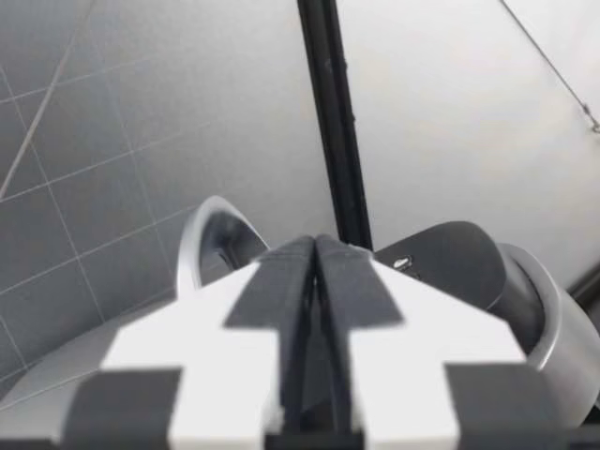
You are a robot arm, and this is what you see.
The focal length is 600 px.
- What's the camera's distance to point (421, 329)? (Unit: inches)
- Roughly 2.7 in.
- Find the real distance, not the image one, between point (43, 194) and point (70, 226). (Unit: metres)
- Roughly 0.025 m in a straight line.
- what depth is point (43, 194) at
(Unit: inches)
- Approximately 13.2 in.
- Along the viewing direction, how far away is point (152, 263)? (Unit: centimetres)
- I'd say 39.1 cm.
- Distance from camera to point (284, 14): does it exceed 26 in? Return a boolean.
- false
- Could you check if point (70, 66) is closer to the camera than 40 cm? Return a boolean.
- true
